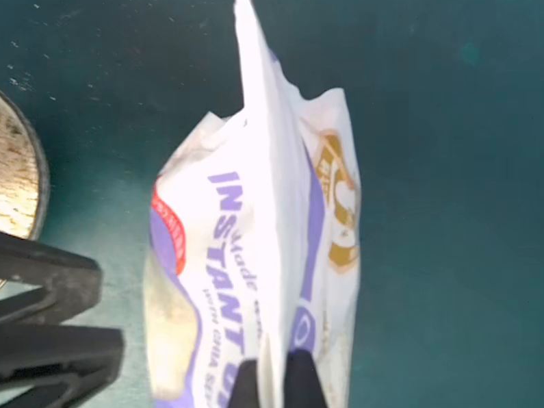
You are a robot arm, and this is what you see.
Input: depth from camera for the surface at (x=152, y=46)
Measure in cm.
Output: 27.7
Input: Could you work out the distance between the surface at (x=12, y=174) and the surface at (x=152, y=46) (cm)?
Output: 10.7
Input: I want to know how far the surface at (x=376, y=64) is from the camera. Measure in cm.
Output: 28.9
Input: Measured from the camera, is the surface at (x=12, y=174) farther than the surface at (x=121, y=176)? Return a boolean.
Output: False
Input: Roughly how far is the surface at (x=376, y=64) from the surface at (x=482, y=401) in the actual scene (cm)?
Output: 20.0
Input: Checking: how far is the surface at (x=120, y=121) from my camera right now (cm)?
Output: 27.6
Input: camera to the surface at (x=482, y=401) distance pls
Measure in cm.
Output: 29.8
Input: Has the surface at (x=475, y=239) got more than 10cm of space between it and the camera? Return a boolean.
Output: True
